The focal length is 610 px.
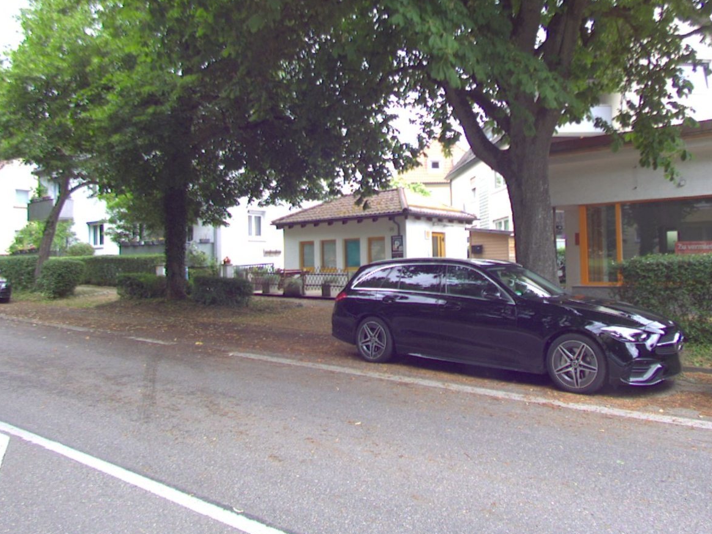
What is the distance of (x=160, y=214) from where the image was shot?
54.1ft

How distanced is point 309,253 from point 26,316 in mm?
10516

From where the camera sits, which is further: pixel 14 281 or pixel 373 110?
pixel 14 281

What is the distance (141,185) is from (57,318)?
3.99m

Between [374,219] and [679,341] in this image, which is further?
[374,219]

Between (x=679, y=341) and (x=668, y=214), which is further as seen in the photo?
(x=668, y=214)

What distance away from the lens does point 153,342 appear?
10913 millimetres

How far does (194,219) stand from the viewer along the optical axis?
62.6 feet

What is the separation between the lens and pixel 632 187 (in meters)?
13.9

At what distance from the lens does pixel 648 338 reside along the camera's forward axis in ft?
20.8

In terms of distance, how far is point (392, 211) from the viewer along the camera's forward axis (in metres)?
21.1

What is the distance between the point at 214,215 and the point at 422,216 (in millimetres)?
6983

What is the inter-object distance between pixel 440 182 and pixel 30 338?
40.0 meters

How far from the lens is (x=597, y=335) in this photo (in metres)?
6.31

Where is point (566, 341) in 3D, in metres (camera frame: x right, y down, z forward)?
(2.29, 0.79, 6.61)

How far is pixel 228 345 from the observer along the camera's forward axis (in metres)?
10.4

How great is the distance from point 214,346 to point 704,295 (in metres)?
7.61

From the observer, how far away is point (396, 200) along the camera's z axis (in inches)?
879

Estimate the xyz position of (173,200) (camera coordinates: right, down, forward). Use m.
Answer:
(-4.98, -1.76, 16.69)

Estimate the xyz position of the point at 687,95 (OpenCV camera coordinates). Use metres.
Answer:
(5.11, -2.57, 9.15)

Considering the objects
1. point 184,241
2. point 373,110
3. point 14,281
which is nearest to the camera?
point 373,110

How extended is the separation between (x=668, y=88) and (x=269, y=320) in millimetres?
9487

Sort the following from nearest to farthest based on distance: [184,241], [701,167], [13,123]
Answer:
[701,167] < [13,123] < [184,241]
